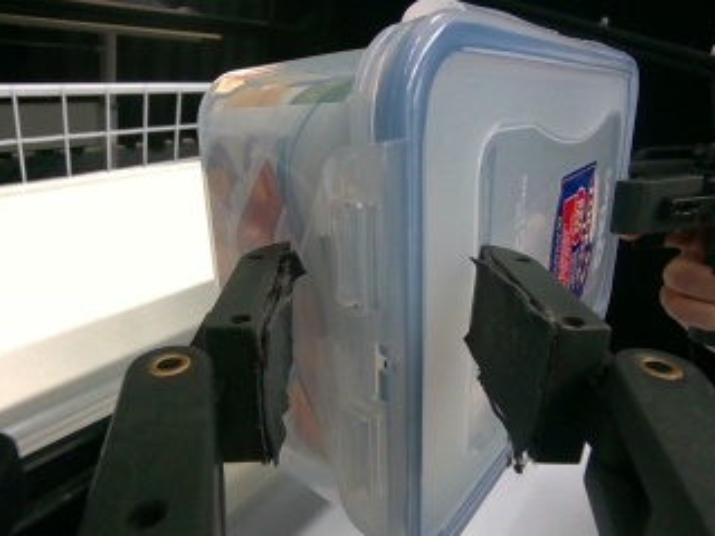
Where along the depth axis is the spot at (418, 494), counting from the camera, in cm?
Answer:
11.0
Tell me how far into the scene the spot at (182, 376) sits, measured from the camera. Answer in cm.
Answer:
6.6
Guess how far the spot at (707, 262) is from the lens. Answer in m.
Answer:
0.273
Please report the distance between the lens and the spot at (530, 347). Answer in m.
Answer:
0.080
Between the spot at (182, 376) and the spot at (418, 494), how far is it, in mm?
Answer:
69
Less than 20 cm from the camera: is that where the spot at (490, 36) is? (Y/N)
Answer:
Y
